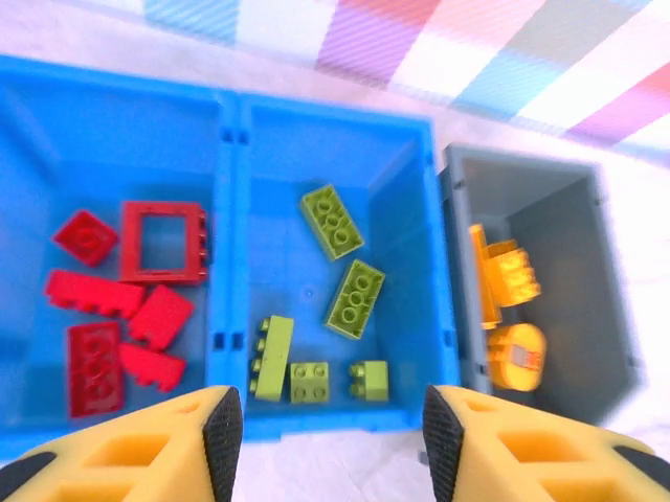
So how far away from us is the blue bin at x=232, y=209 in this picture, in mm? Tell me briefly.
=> Maybe 262 mm.
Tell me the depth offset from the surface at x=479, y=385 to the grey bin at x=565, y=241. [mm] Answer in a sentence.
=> The grey bin at x=565, y=241 sits 103 mm further back.
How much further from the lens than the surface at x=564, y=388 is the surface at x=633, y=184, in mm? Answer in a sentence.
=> That's about 177 mm.
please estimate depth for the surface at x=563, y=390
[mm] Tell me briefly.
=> Roughly 368 mm.
